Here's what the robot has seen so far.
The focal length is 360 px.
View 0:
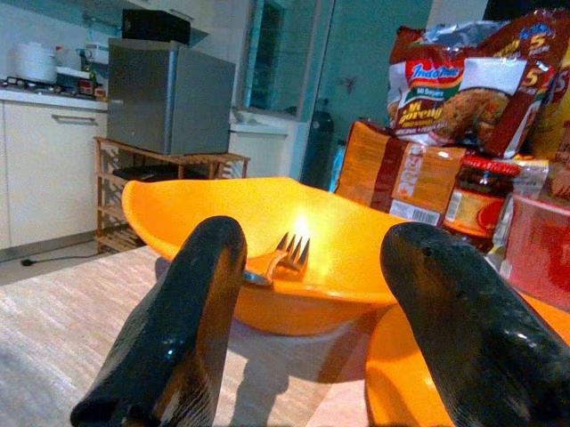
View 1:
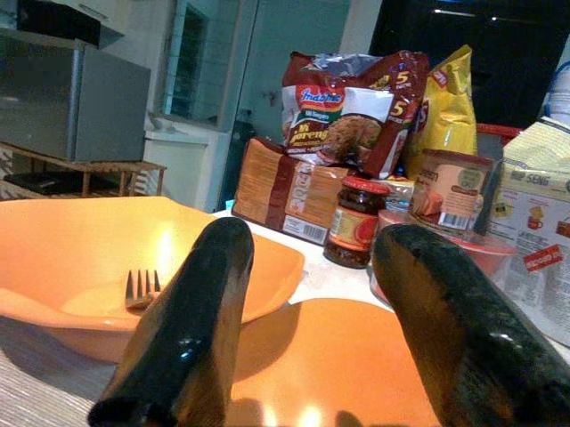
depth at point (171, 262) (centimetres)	28.8
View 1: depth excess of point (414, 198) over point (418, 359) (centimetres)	35.5
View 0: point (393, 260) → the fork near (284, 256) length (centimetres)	17.4
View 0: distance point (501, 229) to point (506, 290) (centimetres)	41.3
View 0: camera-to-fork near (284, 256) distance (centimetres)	26.8
